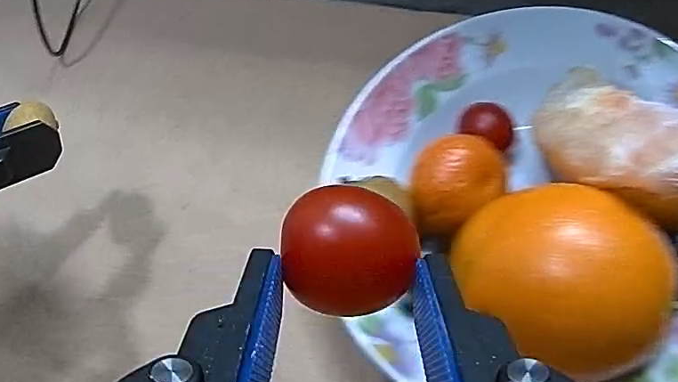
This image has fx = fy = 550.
Operator: If an outpainting tool extended the scene outward past the red cherry tomato near (349,244), away from the large orange near (567,264), which border would grow, left or right?
Robot: left
Operator: Where should a robot be, left or right of the large orange near (567,264), to pull it away from the side edge of the picture it's nearest?
Robot: left
Operator: Is the floral plate near (507,55)'s pixel x-coordinate less than half the image width?
Robot: no
